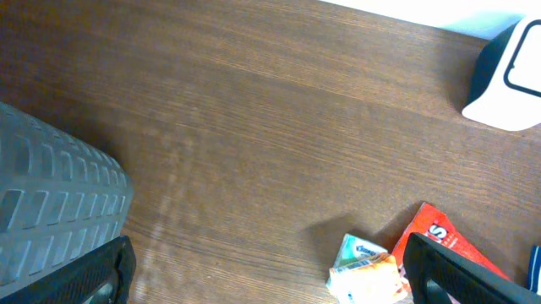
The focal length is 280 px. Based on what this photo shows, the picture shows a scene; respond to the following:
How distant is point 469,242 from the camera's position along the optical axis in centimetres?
37.3

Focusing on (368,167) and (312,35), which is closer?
(368,167)

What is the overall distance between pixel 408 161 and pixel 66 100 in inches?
20.32

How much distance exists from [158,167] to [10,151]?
8.73 inches

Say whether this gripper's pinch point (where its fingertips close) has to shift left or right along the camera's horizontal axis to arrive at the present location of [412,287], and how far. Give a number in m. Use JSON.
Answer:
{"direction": "right", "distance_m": 0.047}

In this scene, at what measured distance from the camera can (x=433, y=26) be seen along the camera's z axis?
43.7 centimetres

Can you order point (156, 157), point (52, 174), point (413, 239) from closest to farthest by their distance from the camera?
point (413, 239) < point (52, 174) < point (156, 157)

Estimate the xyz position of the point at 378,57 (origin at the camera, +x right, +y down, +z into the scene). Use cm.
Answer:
(16.6, -14.8, 42.6)

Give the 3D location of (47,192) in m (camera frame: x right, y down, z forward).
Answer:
(-0.168, 0.030, 0.203)

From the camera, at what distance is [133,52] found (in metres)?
0.426

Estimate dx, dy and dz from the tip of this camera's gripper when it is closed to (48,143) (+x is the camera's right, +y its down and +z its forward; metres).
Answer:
(-0.172, -0.041, 0.116)

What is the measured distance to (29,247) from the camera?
197 millimetres

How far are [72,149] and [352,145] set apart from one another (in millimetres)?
335

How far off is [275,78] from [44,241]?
1.089ft

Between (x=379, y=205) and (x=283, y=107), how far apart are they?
0.641 feet

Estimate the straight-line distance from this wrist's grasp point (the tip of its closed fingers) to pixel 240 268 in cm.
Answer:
29.9

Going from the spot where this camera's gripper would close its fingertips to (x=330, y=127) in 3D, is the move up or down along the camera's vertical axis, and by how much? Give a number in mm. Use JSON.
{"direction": "up", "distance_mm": 70}

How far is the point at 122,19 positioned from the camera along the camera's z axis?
437 millimetres

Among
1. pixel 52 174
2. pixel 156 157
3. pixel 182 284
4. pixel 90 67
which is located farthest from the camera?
pixel 90 67

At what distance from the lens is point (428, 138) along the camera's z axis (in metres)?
0.402

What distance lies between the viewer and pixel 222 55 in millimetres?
426

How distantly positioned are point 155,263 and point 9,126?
9.88 inches

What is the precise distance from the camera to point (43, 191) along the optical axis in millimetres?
199

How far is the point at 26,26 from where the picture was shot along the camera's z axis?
433mm

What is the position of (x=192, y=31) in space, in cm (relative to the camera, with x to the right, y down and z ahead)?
(-12.6, -19.2, 43.3)

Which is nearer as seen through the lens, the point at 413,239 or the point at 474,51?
the point at 413,239
